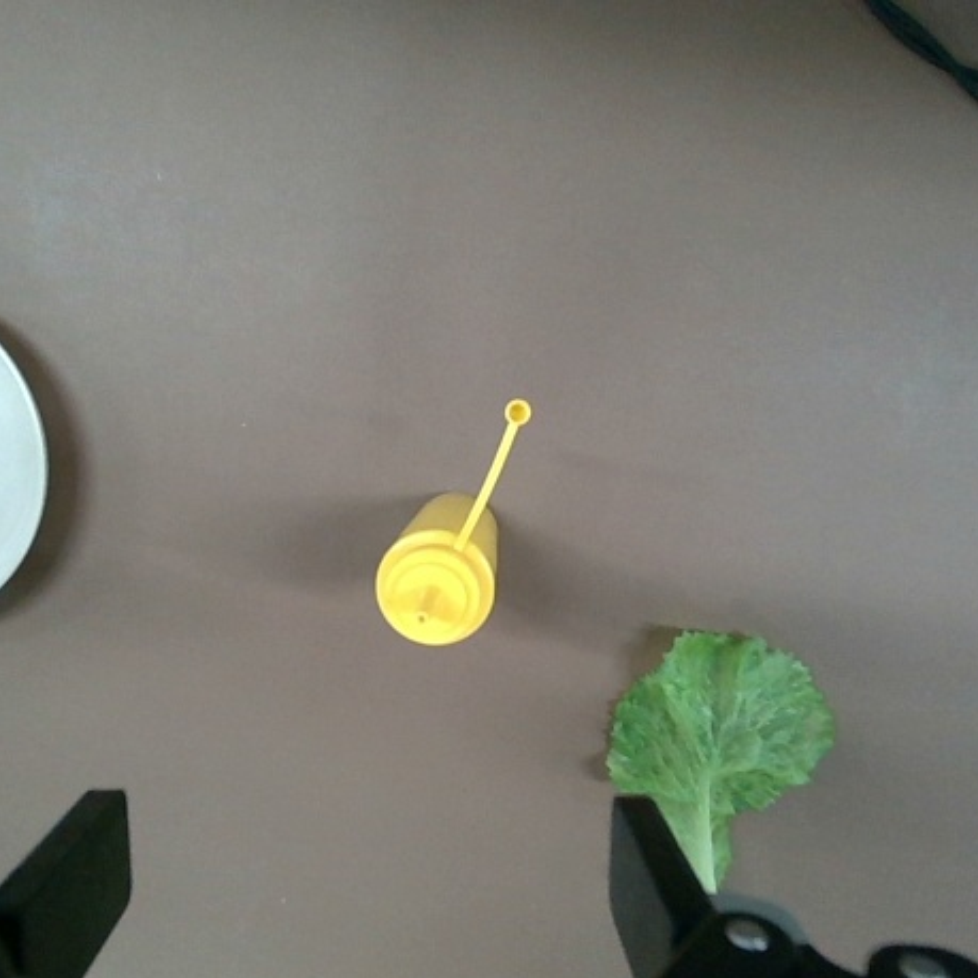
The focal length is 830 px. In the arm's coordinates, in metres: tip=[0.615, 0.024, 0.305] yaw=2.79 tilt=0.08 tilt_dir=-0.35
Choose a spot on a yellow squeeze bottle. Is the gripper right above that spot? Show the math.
Yellow squeeze bottle: pixel (437, 576)
Going straight down, the gripper lands at: (432, 624)
Gap right in the picture: about 0.002 m
Gap up in the picture: about 0.018 m
Picture right, in the arm's axes = (cos(yaw), sin(yaw)) = (cos(2.79), sin(2.79)) = (-0.939, 0.344)
Picture up, in the arm's axes = (-sin(yaw), cos(yaw)) = (-0.344, -0.939)
Move = gap right * picture right + gap up * picture up = 0.002 * (-0.939, 0.344) + 0.018 * (-0.344, -0.939) = (-0.008, -0.016) m
New position = tip + move = (0.615, 0.024) + (-0.008, -0.016) = (0.607, 0.008) m
Length of the move = sqrt((-0.008)^2 + (-0.016)^2) = 0.018 m
Lined up (within 0.02 m)? 0.018 < 0.02, so yes
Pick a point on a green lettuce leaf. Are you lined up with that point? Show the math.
Green lettuce leaf: pixel (727, 725)
Going straight down, the gripper lands at: (432, 624)
Gap right in the picture: about 0.151 m
Gap up in the picture: about -0.090 m
Picture right, in the arm's axes = (cos(yaw), sin(yaw)) = (cos(2.79), sin(2.79)) = (-0.939, 0.344)
Picture up, in the arm's axes = (-sin(yaw), cos(yaw)) = (-0.344, -0.939)
Move = gap right * picture right + gap up * picture up = 0.151 * (-0.939, 0.344) + (-0.090) * (-0.344, -0.939) = (-0.111, 0.136) m
New position = tip + move = (0.615, 0.024) + (-0.111, 0.136) = (0.504, 0.160) m
Length of the move = sqrt((-0.111)^2 + 0.136^2) = 0.176 m
Lined up (within 0.02 m)? 0.176 >= 0.02, so no
